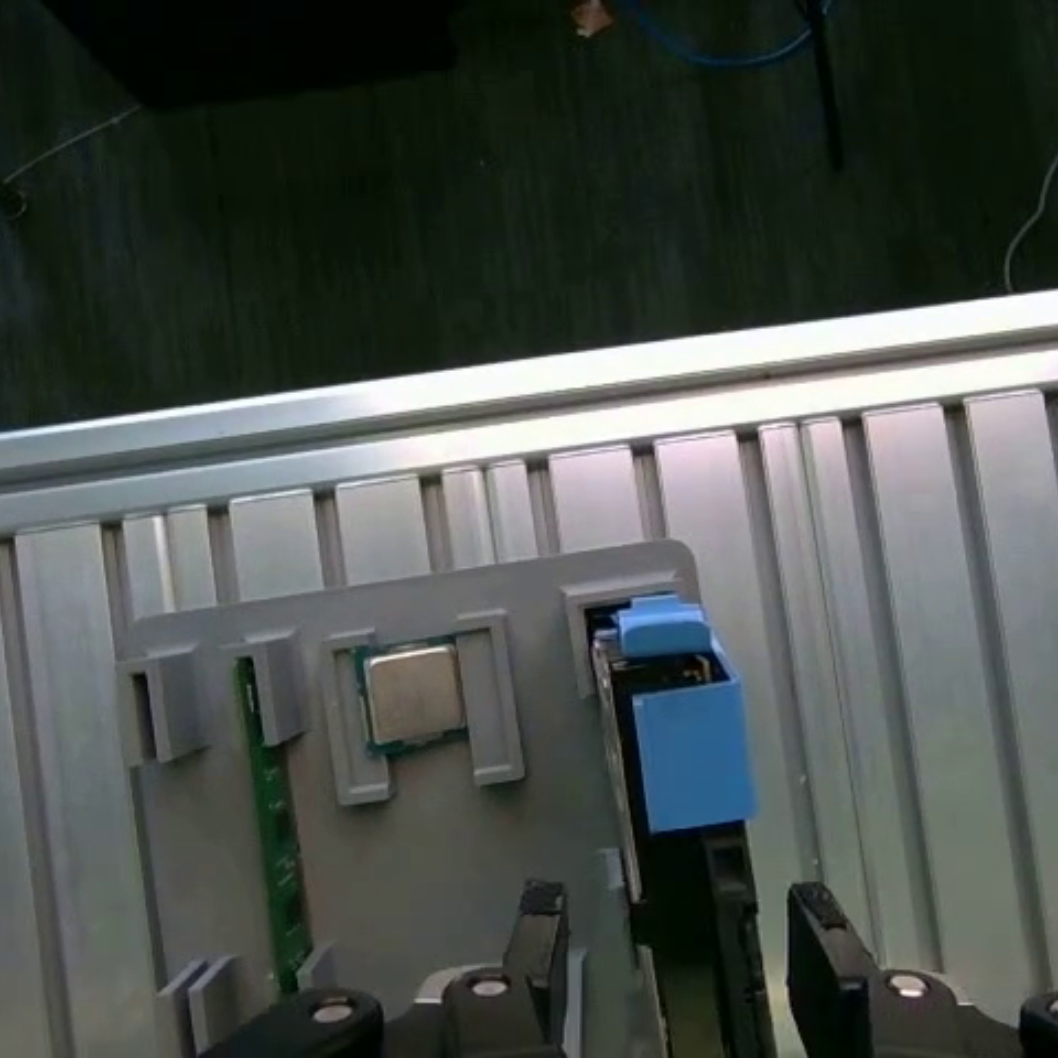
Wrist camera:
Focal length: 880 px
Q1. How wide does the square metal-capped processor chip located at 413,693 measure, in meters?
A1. Around 0.031 meters

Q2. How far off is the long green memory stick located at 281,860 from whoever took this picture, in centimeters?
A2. Around 29.2 centimeters

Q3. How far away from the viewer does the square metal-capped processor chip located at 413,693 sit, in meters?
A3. Around 0.302 meters

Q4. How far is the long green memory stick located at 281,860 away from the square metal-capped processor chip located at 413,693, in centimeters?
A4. Around 7.0 centimeters

